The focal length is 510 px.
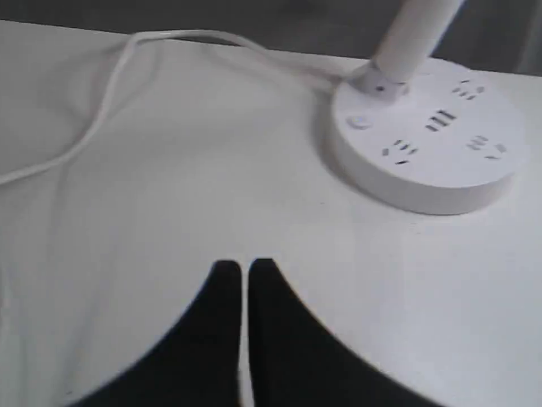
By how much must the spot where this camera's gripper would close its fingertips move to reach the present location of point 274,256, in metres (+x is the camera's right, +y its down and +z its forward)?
(0.008, 0.015, 0.232)

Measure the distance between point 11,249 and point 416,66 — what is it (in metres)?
0.320

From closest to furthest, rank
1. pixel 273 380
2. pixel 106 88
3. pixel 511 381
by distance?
pixel 273 380 → pixel 511 381 → pixel 106 88

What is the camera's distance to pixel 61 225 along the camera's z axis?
0.360 metres

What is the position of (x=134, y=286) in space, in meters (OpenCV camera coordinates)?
(-0.090, 0.055, 0.335)

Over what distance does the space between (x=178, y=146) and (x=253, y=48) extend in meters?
0.143

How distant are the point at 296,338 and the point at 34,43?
1.613 feet

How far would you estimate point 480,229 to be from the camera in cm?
37.7

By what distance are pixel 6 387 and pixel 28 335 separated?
0.103ft

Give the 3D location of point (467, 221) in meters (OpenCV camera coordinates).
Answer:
(0.141, 0.013, 0.381)

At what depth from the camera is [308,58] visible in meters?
0.486

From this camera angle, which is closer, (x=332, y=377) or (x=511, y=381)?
(x=332, y=377)

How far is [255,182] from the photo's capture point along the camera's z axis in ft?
1.286

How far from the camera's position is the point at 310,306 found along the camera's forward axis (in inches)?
13.18

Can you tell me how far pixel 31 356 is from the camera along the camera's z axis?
0.305m

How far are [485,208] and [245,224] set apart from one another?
0.178 meters

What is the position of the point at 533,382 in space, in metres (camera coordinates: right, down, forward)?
(0.152, 0.103, 0.313)

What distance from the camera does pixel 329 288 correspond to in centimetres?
34.3

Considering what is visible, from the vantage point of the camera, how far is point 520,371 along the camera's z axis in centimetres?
31.7

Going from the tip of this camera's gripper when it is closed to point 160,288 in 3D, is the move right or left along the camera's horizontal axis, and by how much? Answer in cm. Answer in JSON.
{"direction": "left", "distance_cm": 6.7}

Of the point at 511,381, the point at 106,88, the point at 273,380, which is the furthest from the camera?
the point at 106,88

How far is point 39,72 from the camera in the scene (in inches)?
17.83

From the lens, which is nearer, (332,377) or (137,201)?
(332,377)

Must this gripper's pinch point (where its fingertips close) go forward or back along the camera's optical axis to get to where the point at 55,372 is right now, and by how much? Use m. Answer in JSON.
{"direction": "forward", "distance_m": 0.178}

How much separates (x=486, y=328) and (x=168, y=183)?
23.8 cm

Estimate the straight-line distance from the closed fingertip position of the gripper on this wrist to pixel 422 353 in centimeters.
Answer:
23.0

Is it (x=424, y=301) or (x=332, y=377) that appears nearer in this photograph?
(x=332, y=377)
